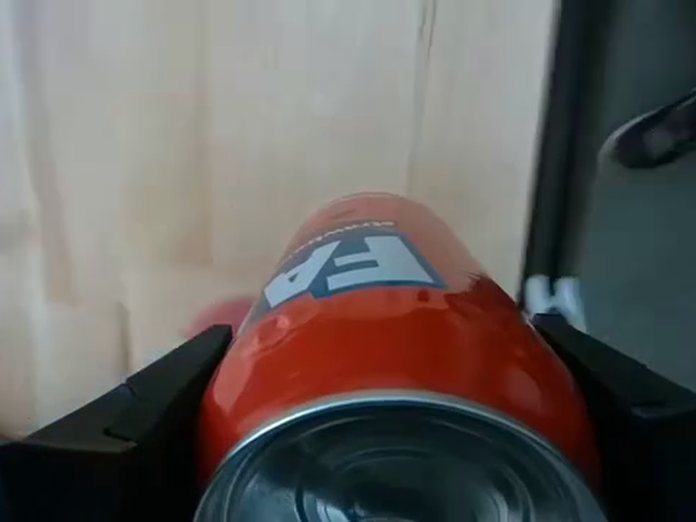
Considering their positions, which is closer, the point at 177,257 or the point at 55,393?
the point at 177,257

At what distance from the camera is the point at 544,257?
208 millimetres

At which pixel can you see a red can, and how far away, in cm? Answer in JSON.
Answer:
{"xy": [393, 348], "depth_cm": 5.7}

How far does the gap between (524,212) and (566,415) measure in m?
0.15

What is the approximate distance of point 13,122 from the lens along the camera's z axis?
207 millimetres

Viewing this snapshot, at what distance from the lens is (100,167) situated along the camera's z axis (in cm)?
20.9

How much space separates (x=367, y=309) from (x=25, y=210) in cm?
22.5

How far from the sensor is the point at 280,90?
19.7 cm

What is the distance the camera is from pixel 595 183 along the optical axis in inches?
7.97

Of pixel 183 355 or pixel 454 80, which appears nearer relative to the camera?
pixel 183 355

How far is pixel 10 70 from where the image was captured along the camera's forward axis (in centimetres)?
20.1

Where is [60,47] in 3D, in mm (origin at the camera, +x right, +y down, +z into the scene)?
(-128, -95, 197)

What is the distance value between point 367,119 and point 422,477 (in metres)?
0.16

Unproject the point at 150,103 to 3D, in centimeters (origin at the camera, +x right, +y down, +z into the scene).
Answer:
(-8.8, -7.0, 20.1)

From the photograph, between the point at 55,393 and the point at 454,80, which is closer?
the point at 454,80

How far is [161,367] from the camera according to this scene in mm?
78

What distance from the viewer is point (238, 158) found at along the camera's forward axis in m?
0.20

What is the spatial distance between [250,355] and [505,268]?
0.550 feet
